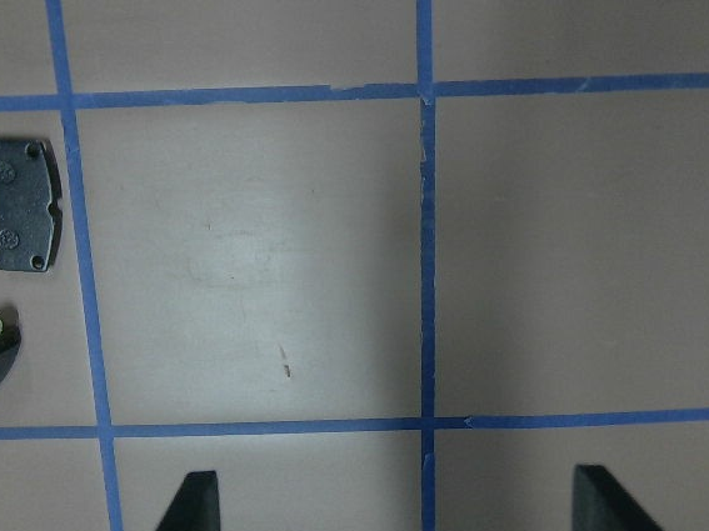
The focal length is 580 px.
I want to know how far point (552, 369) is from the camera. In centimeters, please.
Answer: 42.5 centimeters, roughly.
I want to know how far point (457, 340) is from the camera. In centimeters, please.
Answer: Roughly 42.0 centimeters from the viewpoint.
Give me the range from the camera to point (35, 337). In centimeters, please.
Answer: Looks like 41.6 centimeters.
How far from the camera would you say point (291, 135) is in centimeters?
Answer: It's 39.0 centimeters away.
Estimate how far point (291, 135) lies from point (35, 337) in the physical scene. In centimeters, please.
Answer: Somewhere around 23.6 centimeters.
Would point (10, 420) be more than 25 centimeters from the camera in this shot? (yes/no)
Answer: Yes.
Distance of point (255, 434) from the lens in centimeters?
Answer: Approximately 43.3 centimeters.
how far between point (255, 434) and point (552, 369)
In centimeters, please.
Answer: It comes to 22.4 centimeters.
